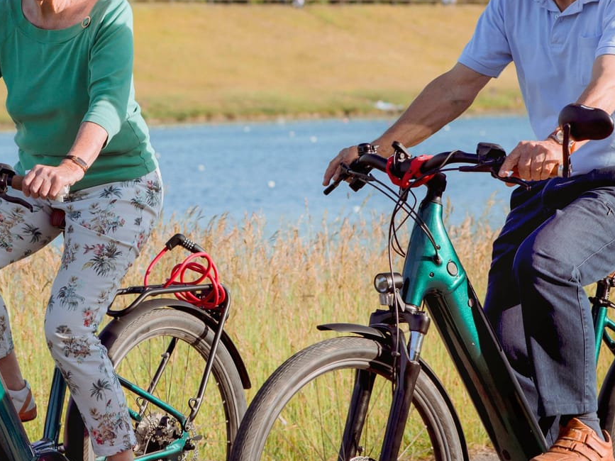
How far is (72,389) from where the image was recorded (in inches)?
336

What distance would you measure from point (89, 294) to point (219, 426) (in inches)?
72.6

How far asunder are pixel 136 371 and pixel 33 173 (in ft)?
5.86

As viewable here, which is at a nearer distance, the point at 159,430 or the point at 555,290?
the point at 555,290

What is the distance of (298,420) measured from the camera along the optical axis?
9.86 meters

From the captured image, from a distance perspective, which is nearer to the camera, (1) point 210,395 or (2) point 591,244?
(2) point 591,244

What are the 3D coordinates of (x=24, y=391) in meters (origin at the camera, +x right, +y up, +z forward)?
(-0.85, -0.49, 8.92)

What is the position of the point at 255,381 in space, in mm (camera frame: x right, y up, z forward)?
(-260, -749, 14702)

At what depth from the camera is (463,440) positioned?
8.17m

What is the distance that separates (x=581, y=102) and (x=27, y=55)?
1.82 metres

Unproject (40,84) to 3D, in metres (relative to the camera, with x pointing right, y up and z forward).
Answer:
(-0.78, 0.43, 8.66)

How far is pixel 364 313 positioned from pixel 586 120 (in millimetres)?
10118

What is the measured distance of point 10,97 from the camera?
8.89 metres

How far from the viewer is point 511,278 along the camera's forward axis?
8.29 metres

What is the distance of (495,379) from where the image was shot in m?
8.01

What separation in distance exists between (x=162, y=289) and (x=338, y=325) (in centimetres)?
170

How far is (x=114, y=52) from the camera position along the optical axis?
8.45 metres

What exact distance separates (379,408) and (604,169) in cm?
102

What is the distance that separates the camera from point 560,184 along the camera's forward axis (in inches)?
337

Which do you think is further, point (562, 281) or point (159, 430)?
point (159, 430)

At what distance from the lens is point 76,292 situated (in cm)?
847
